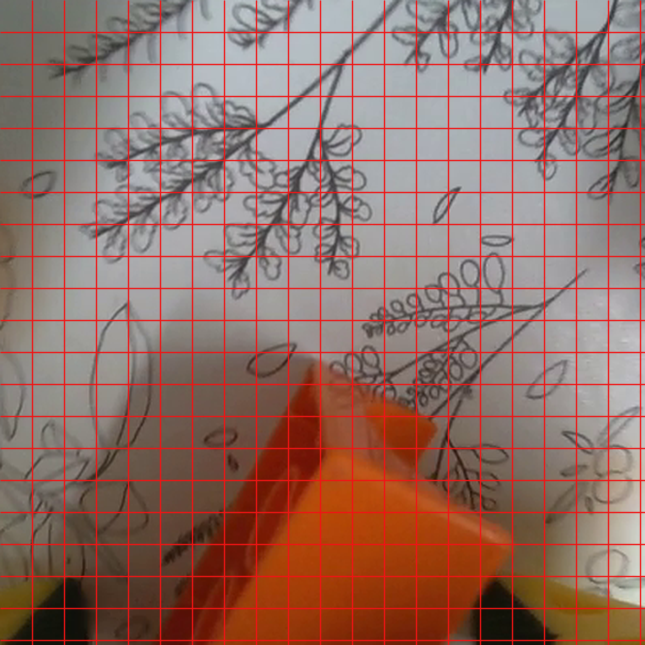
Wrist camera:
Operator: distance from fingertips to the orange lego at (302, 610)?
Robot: Roughly 1.5 in.
